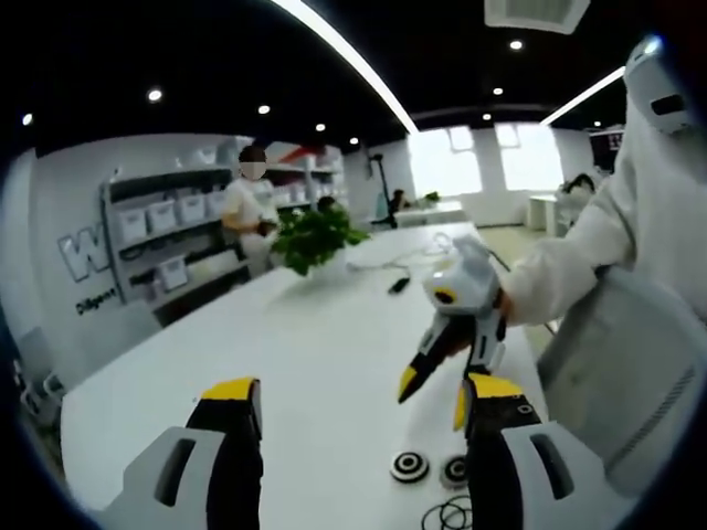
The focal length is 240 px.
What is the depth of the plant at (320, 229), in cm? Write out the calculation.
Physical span: about 27.9 cm
Edge pixels: (280, 253), (347, 214)
Span in pixels = sqrt((347 - 280)^2 + (253 - 214)^2) = 78 px
Depth = focal length * physical span / span in pixels = 240 * 27.9 / 78 = 85.8 cm
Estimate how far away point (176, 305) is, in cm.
189.0
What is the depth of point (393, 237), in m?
1.502
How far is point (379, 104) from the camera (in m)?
3.590
